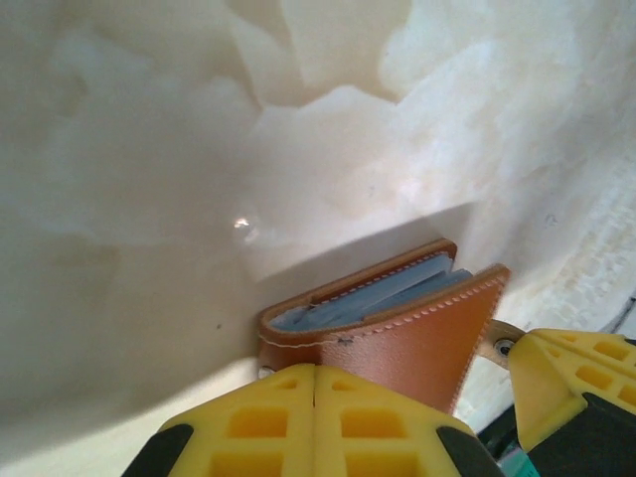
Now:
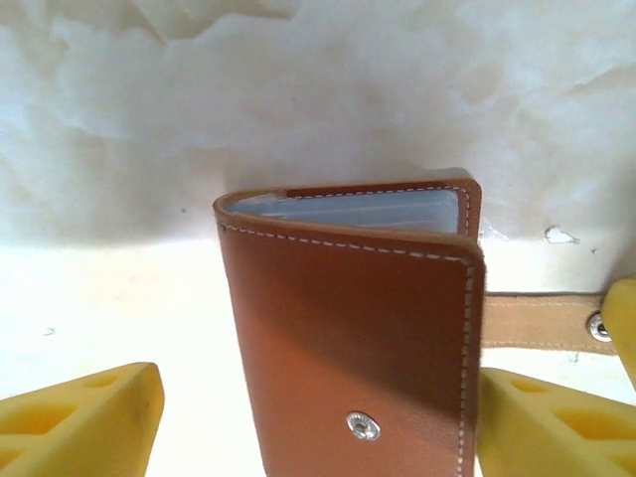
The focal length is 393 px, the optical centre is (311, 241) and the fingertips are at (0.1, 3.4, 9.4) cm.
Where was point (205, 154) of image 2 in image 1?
[265, 254]
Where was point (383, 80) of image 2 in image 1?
[438, 171]
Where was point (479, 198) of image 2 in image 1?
[455, 257]
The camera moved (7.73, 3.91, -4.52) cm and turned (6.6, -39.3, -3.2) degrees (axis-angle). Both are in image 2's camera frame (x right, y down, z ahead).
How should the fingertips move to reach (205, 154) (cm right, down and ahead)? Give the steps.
In image 1: (265, 254)
Lens distortion: small
Corrected for the turn = (265, 254) rotated by (-6.6, 39.3, 3.2) degrees = (562, 314)
Disparity in x = 562 - 205 = 357 px
Pixels from centre = 562 - 311 = 251 px
Depth = (focal length · move right - pixels from centre · move ahead) / disparity = (393 · 7.73 - 251 · (-4.52)) / 357 = (3037.89 - (-1134.52)) / 357 = 4172.41 / 357 = 11.7 cm
Right of the camera = (x - centre x) · depth / focal length = (205 - 311) · 11.7 / 393 = -3.2 cm
Down from the camera = (y - centre y) · depth / focal length = (154 - 241) · 11.7 / 393 = -2.6 cm
From the fingertips = (right, down, depth) - fingertips = (-3.2, -2.6, 11.7) - (0.1, 3.4, 9.4) = (-3.3, -6.0, 2.3) cm
Between the fingers? no
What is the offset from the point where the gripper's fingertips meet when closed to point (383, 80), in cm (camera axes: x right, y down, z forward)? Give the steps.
In image 1: (438, 171)
Lens distortion: small
Corrected for the turn = (438, 171) rotated by (-6.6, 39.3, 3.2) degrees = (919, 208)
Disparity in x = 919 - 383 = 536 px
Pixels from centre = 919 - 311 = 608 px
Depth = (focal length · move right - pixels from centre · move ahead) / disparity = (393 · 7.73 - 608 · (-4.52)) / 536 = (3037.89 - (-2748.16)) / 536 = 5786.05 / 536 = 10.8 cm
Right of the camera = (x - centre x) · depth / focal length = (383 - 311) · 10.8 / 393 = 2.0 cm
Down from the camera = (y - centre y) · depth / focal length = (80 - 241) · 10.8 / 393 = -4.4 cm
From the fingertips = (right, down, depth) - fingertips = (2.0, -4.4, 10.8) - (0.1, 3.4, 9.4) = (1.9, -7.8, 1.4) cm
Between the fingers? no
